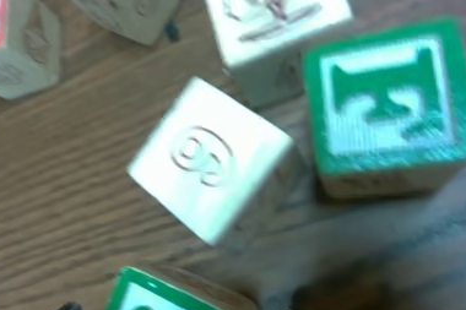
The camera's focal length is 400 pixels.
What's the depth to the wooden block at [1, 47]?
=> 13.2 centimeters
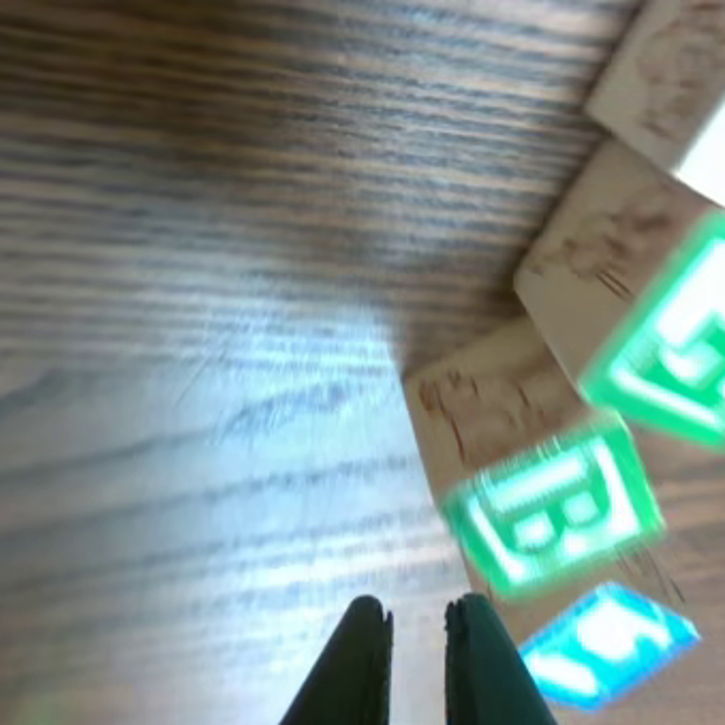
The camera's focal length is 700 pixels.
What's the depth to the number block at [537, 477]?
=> 10.1 centimeters
